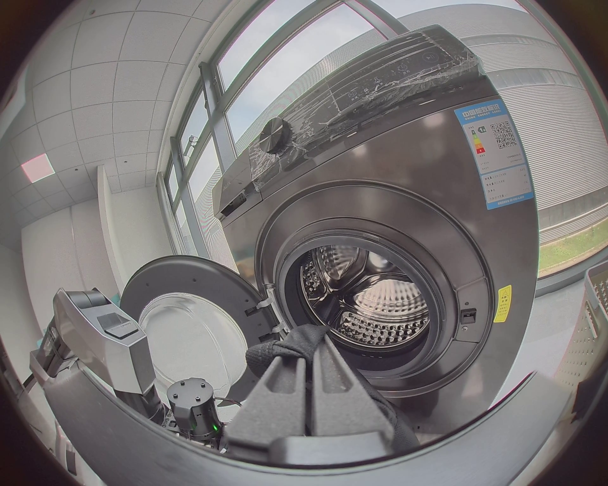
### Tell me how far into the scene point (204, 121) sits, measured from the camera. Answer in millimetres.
1485 mm

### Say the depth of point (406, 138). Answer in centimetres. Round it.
14 cm

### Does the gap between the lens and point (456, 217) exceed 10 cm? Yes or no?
yes

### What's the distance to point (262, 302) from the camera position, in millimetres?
374 mm

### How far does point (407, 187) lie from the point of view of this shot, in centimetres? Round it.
16 cm

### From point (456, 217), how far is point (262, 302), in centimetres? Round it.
39 cm

